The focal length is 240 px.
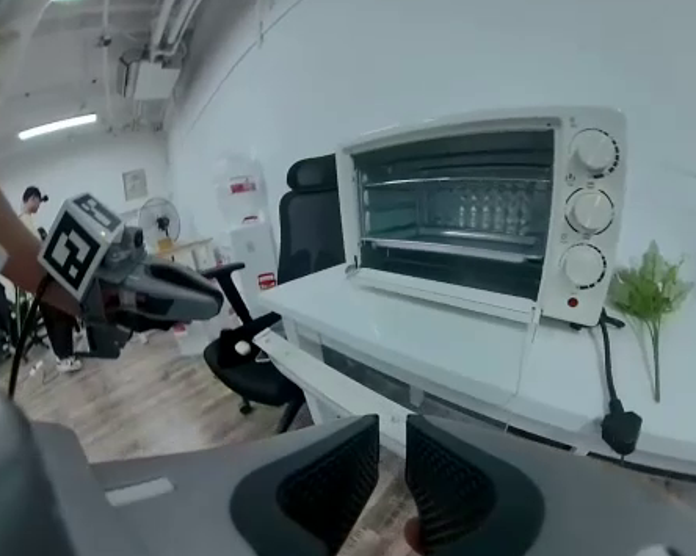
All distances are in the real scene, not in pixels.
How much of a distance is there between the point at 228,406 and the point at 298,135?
59.64 inches

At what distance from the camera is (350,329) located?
0.32 metres

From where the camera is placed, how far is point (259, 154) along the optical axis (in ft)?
5.05

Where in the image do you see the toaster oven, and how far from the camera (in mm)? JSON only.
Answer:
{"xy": [472, 212], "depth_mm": 482}

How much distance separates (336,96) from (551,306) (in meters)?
1.20

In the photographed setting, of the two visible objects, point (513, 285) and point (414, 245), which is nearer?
point (513, 285)

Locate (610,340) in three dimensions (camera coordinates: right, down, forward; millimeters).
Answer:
(317, 72, 173)

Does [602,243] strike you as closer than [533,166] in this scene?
Yes

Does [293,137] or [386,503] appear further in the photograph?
[293,137]

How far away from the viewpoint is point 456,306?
31.5 centimetres

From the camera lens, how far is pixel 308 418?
103.5cm

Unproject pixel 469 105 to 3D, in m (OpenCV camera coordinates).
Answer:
(0.361, -0.571, 0.611)

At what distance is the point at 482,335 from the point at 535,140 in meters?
0.26

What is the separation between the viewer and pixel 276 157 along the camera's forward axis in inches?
55.23

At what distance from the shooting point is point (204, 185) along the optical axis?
2501 millimetres

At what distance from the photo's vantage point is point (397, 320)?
321mm

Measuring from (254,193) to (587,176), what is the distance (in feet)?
5.67

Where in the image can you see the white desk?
(641, 376)

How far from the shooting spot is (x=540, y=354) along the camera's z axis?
19.5 cm
